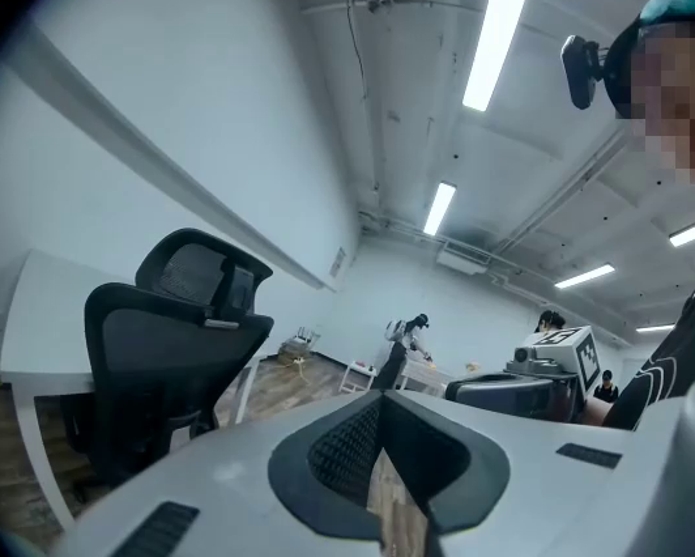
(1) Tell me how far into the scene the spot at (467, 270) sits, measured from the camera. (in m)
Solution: Approximately 3.430m.
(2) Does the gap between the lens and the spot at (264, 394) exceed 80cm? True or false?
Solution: True.
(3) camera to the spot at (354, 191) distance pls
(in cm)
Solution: Approximately 316.8cm.
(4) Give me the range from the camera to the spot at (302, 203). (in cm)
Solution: Approximately 212.4cm.
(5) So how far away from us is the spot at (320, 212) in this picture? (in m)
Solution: Approximately 2.527m.
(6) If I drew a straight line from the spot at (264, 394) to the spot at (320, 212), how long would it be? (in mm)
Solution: Approximately 2210mm.
